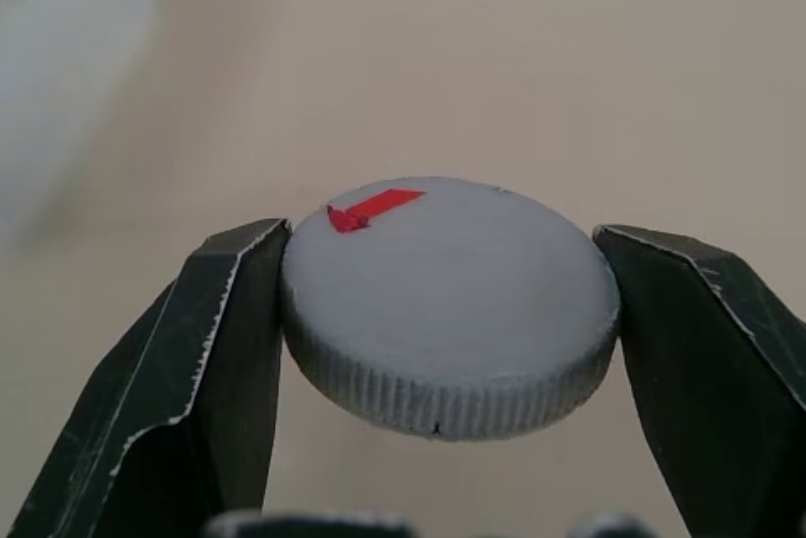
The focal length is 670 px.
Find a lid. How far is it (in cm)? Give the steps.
Pixel: (450, 301)
Opposite edges: (283, 275), (613, 344)
Apparent span = sqrt((613 - 283)^2 + (344 - 275)^2) = 337 px
Physical span: about 4.4 cm
Distance = focal length * physical span / apparent span = 670 * 4.4 / 337 = 8.7 cm
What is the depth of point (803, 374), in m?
0.061
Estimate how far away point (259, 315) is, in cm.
8.4
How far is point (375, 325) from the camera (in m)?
0.081
